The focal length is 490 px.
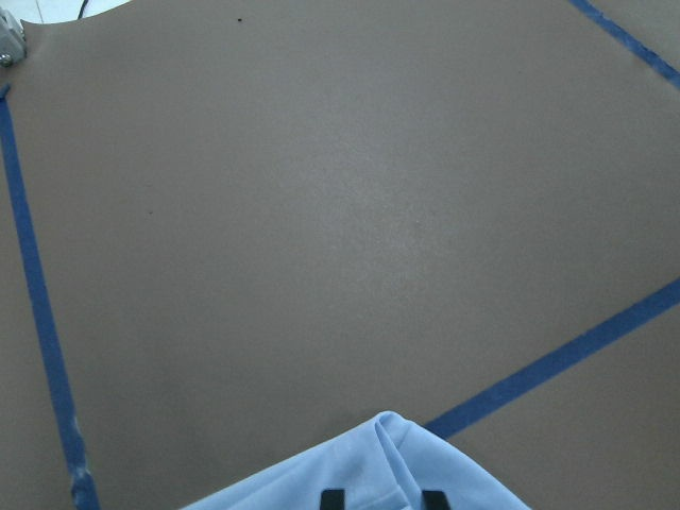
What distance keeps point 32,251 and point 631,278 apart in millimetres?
335

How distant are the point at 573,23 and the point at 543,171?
0.132 meters

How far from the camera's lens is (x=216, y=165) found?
312mm

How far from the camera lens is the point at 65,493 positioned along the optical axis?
22.5 centimetres

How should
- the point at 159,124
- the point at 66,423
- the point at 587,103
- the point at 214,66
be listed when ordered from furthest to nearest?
the point at 214,66 → the point at 159,124 → the point at 587,103 → the point at 66,423

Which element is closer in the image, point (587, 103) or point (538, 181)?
point (538, 181)

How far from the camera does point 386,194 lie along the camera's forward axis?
287 millimetres

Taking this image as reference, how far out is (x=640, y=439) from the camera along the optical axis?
21.2cm

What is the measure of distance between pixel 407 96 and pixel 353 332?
0.543ft

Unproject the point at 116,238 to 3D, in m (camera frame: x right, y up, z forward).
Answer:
(-0.134, 0.009, 0.292)

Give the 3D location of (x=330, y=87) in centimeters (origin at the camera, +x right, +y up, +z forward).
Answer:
(-0.7, 11.3, 33.4)

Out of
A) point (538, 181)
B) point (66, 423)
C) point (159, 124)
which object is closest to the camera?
point (66, 423)

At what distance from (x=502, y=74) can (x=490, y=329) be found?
0.178 metres

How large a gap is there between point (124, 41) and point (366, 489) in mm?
364

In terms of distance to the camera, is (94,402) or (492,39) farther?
(492,39)

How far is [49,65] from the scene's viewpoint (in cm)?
37.7

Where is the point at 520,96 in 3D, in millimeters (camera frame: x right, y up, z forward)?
(113, 100, 312)

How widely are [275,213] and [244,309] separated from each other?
0.204 ft

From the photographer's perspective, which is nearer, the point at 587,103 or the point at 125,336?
the point at 125,336

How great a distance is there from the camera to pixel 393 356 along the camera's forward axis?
0.787 ft

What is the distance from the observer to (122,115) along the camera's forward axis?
0.342m

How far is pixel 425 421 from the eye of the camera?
224 millimetres

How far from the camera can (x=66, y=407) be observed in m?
0.245
